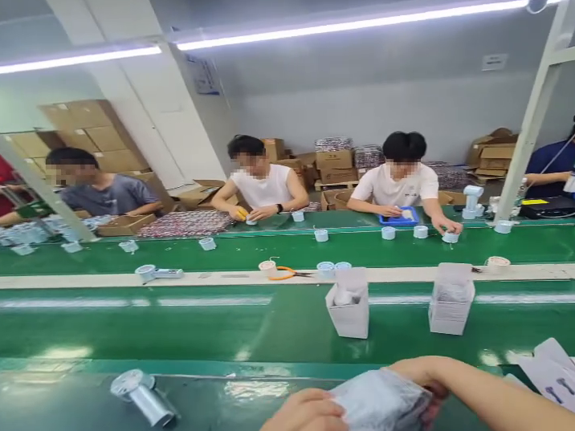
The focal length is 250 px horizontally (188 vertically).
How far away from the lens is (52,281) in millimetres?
1123

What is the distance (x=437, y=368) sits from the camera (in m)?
0.316

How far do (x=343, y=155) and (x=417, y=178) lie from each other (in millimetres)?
2313

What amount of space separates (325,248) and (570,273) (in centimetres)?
84.1

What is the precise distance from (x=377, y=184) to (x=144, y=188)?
1.636 m

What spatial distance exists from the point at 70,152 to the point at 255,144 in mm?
1282

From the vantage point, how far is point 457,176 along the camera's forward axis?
3222 millimetres

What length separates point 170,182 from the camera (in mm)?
4406

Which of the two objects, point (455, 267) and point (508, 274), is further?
point (508, 274)

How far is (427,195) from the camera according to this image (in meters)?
1.247

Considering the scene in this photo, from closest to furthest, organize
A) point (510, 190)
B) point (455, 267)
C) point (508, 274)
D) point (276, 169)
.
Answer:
point (455, 267)
point (508, 274)
point (510, 190)
point (276, 169)

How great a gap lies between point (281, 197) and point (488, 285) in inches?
47.08

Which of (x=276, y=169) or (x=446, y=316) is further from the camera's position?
(x=276, y=169)

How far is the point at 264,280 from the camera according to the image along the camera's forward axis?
93.3cm

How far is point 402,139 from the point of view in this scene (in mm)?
1095

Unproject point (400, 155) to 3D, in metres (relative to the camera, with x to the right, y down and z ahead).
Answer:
(0.528, -0.371, 1.122)

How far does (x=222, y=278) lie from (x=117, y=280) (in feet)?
1.408

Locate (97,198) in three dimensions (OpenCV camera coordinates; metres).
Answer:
(-1.346, -0.166, 2.115)

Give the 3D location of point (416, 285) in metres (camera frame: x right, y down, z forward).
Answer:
(0.439, 0.316, 0.797)

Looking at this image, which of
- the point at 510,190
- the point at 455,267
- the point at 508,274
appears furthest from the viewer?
the point at 510,190

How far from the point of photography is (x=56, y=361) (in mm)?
778

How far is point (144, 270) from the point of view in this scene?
104.6cm
